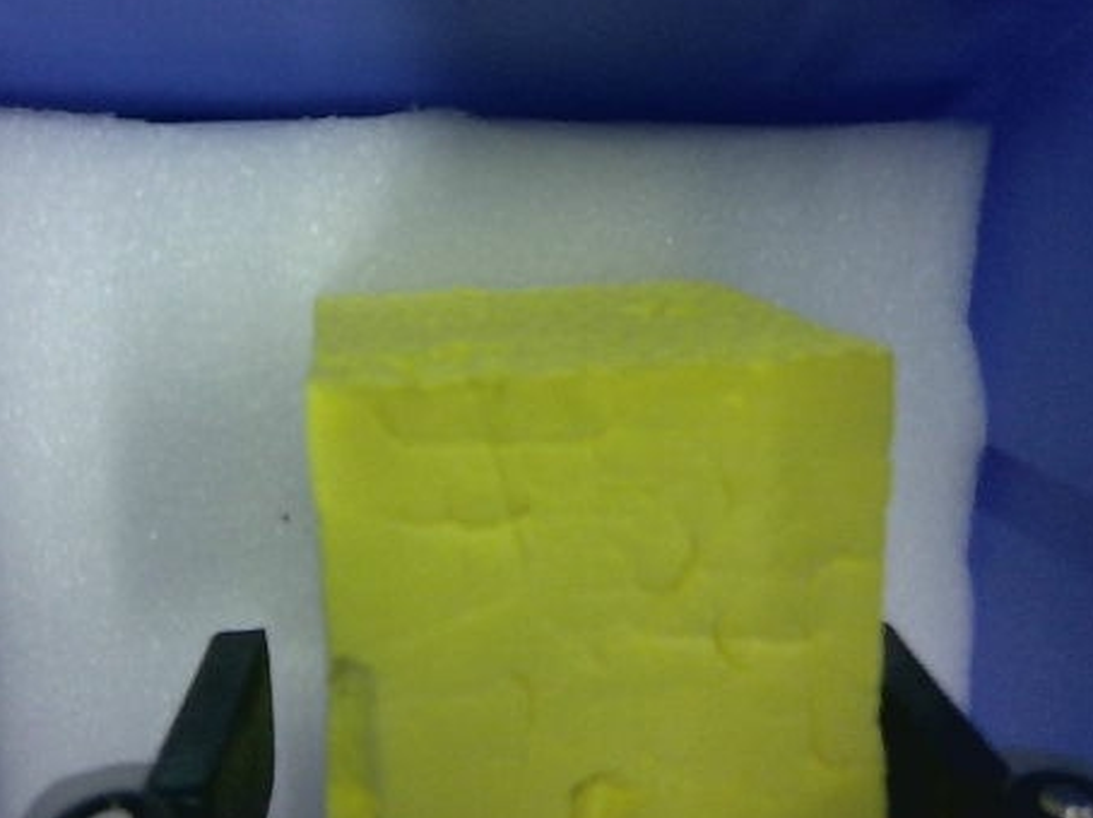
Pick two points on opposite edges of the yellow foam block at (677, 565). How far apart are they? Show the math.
True span: about 6.1 cm
Opposite edges: (323, 565), (879, 565)
Span in the image = 879 - 323 = 556 px
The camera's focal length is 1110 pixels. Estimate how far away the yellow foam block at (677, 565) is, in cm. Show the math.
Distance = focal length * true span / span in the image = 1110 * 6.1 / 556 = 12.2 cm
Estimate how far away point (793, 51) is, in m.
0.166
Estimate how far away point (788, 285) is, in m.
0.181
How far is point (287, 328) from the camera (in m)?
0.174
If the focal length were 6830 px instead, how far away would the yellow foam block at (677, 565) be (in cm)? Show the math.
Distance = focal length * true span / span in the image = 6830 * 6.1 / 556 = 74.9 cm
